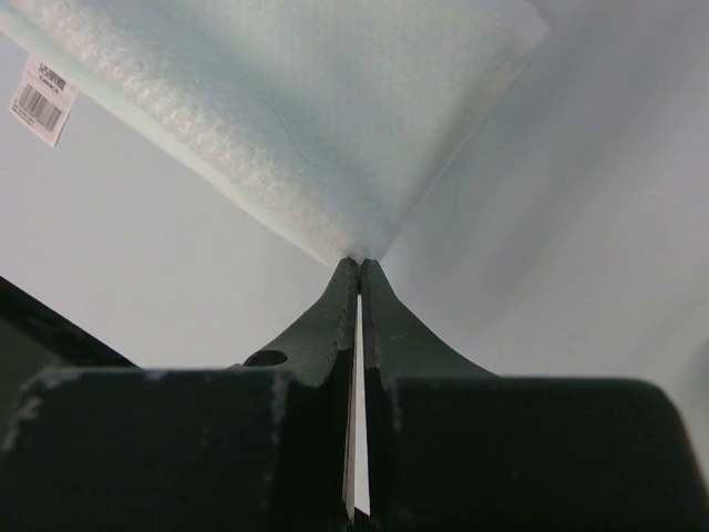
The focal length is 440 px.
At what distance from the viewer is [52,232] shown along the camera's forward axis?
0.752 ft

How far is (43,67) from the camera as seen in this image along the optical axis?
20.6cm

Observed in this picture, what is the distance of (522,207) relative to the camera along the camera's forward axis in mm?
172

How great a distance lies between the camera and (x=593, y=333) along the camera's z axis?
0.177 meters

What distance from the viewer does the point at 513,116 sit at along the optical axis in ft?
0.543

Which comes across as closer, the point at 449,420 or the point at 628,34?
the point at 449,420

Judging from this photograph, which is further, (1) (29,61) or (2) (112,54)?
(1) (29,61)

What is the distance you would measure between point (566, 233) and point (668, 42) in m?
0.073

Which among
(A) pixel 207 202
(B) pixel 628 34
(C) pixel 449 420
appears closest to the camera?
(C) pixel 449 420

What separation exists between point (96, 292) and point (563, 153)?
0.776 feet

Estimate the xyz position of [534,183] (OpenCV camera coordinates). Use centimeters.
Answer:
(6.9, -3.3, 16.9)

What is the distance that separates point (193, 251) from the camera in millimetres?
211

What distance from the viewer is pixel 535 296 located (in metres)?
0.179

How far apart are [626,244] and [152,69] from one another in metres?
0.192

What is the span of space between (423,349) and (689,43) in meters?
0.155

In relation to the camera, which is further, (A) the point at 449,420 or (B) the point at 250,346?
(B) the point at 250,346

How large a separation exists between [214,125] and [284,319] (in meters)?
0.093

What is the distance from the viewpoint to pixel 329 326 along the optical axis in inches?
3.57

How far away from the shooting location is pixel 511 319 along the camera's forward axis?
184mm

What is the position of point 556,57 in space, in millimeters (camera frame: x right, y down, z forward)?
(72, -78, 158)

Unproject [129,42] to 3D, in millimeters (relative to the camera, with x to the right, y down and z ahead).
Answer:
(-87, -85, 161)

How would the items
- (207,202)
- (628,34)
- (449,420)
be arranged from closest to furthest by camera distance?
(449,420), (628,34), (207,202)
